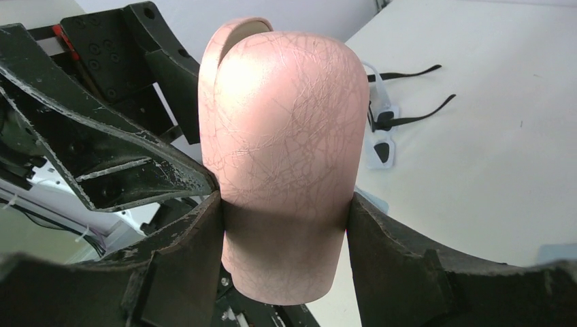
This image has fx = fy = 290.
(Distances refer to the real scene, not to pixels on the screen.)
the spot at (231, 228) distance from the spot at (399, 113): 49.9 cm
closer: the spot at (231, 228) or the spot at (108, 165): The spot at (231, 228)
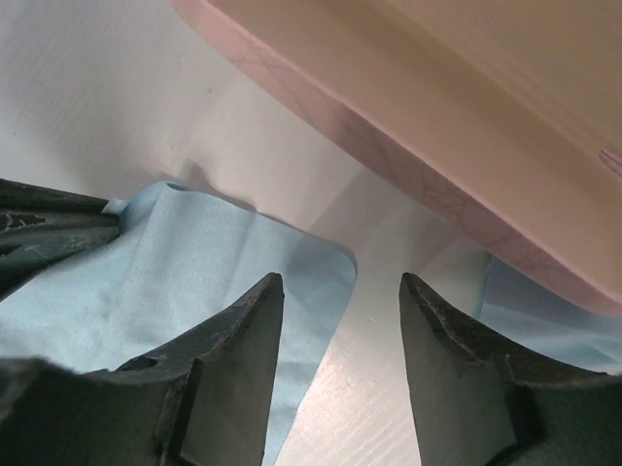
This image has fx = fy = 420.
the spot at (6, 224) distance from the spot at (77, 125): 5.5 cm
